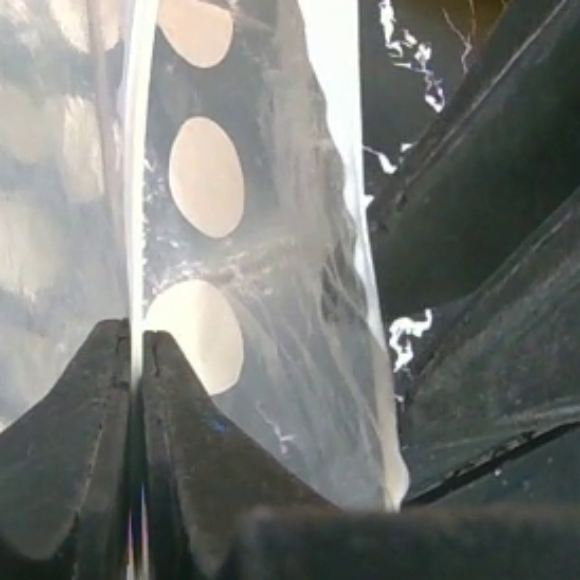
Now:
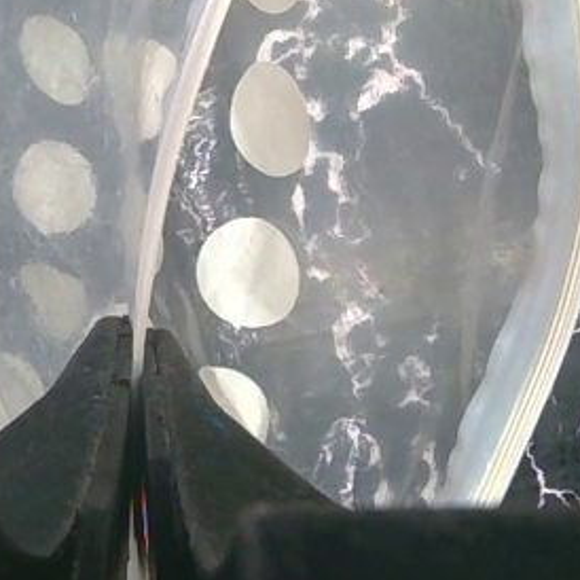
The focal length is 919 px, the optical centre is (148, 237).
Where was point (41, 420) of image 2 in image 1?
on the gripper
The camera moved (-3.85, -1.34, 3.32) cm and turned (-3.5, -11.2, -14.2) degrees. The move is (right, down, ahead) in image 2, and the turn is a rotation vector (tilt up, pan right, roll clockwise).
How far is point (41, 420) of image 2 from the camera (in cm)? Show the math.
Match in image 1: it moves with the camera, so can't triangulate
Depth by eye ≈ 10.0 cm
